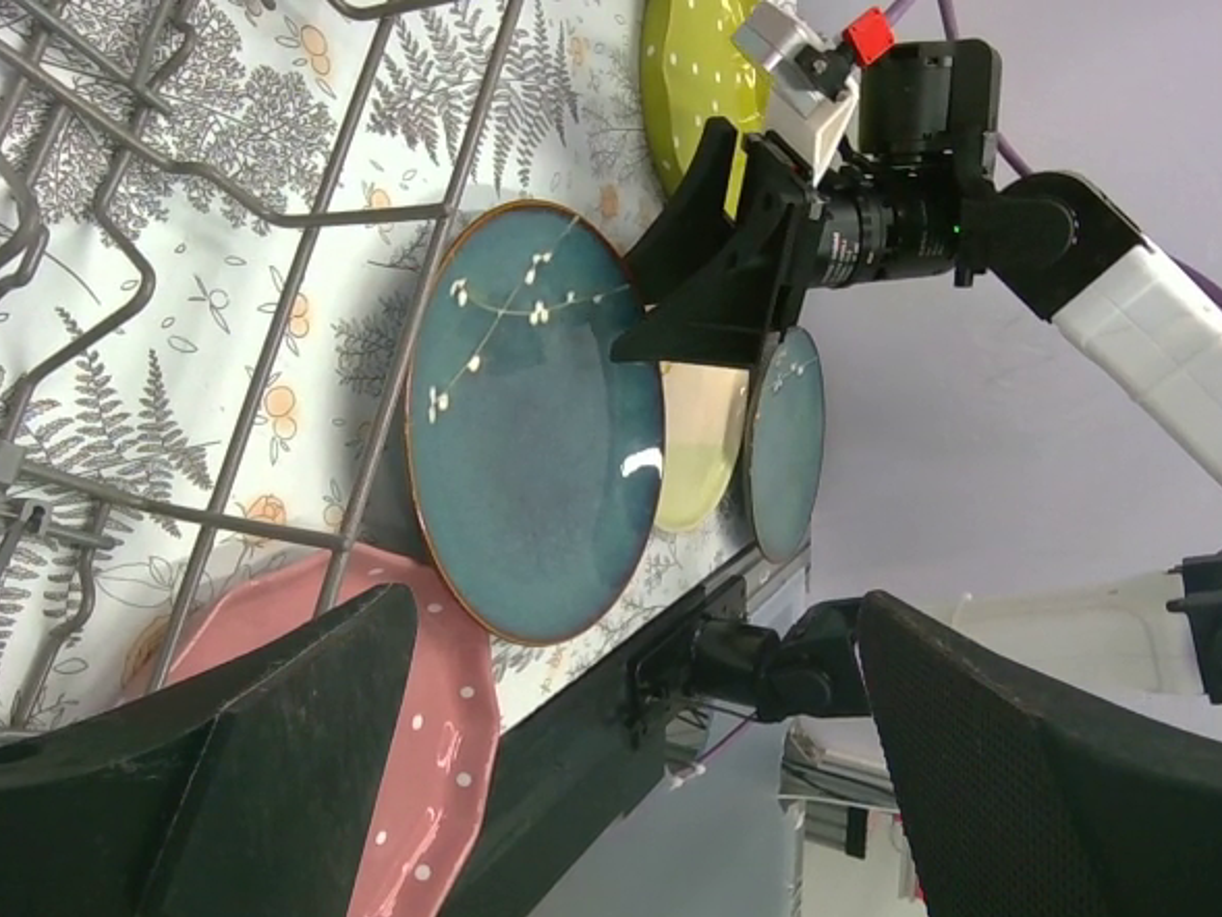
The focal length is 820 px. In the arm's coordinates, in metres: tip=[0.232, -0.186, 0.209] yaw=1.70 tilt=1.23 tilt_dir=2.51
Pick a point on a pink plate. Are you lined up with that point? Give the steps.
Pink plate: pixel (442, 747)
Going straight down, the gripper lands at: (70, 530)
Offset right in the image ≈ 0.154 m
Offset up in the image ≈ -0.125 m
Image right, in the arm's axes = (cos(yaw), sin(yaw)) = (cos(1.70), sin(1.70)) = (-0.129, 0.992)
Image up, in the arm's axes = (-sin(yaw), cos(yaw)) = (-0.992, -0.129)
Move = offset right × image right + offset up × image up = 0.154 × (-0.129, 0.992) + (-0.125) × (-0.992, -0.129) = (0.104, 0.169) m
Target = tip + move = (0.232, -0.186) + (0.104, 0.169) = (0.336, -0.017) m
Distance to move = √(0.104² + 0.169²) = 0.198 m
Lined up (within 0.02 m)? 0.198 ≥ 0.02, so no
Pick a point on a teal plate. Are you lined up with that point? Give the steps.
Teal plate: pixel (536, 434)
Going straight down, the gripper lands at: (70, 530)
Offset right in the image ≈ 0.222 m
Offset up in the image ≈ 0.020 m
Image right, in the arm's axes = (cos(yaw), sin(yaw)) = (cos(1.70), sin(1.70)) = (-0.129, 0.992)
Image up, in the arm's axes = (-sin(yaw), cos(yaw)) = (-0.992, -0.129)
Move = offset right × image right + offset up × image up = 0.222 × (-0.129, 0.992) + 0.020 × (-0.992, -0.129) = (-0.048, 0.218) m
Target = tip + move = (0.232, -0.186) + (-0.048, 0.218) = (0.184, 0.032) m
Distance to move = √((-0.048)² + 0.218²) = 0.223 m
Lined up (within 0.02 m)? 0.223 ≥ 0.02, so no
